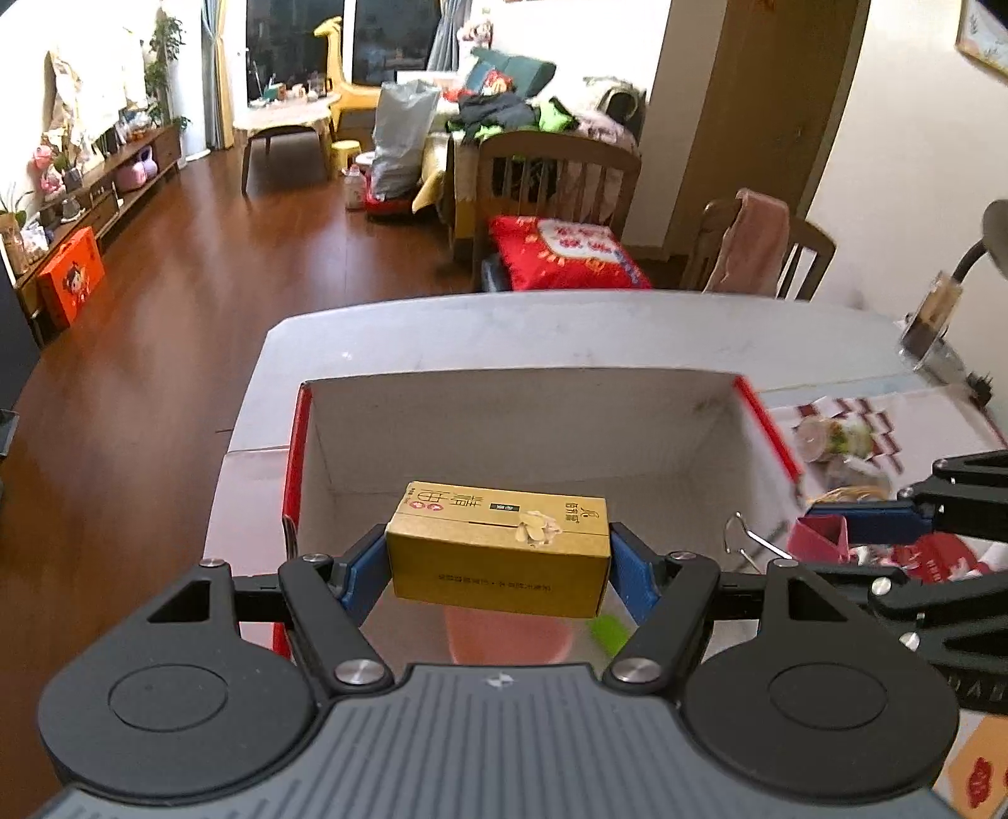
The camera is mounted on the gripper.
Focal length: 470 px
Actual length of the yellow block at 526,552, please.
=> 2.7 inches
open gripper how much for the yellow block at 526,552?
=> 1.6 inches
